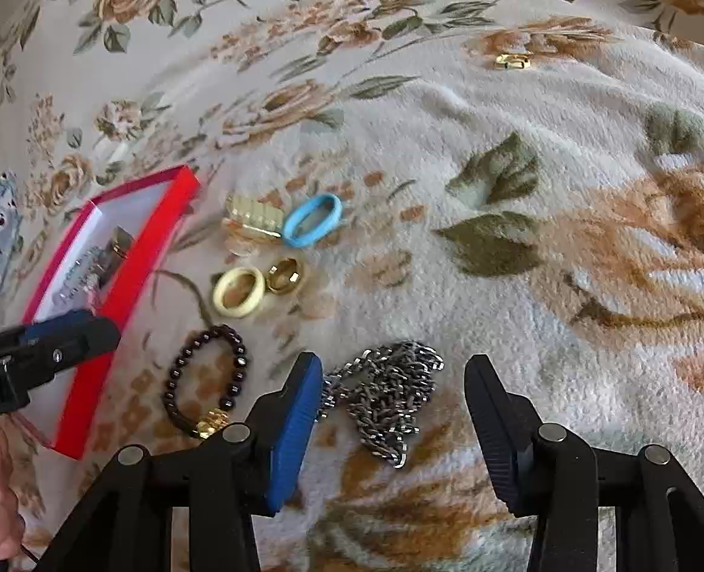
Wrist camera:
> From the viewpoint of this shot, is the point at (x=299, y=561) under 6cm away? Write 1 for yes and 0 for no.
0
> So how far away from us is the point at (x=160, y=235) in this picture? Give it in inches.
12.0in
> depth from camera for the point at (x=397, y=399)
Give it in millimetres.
141mm
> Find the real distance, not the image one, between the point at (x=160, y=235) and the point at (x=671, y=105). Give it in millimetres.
416mm
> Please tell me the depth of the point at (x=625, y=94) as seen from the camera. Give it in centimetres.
17.6cm
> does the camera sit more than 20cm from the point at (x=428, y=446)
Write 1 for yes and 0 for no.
0
